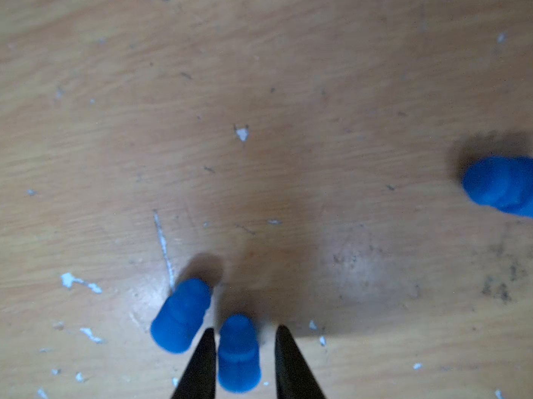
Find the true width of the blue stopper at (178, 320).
approximately 14 mm
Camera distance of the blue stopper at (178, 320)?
approximately 78 mm
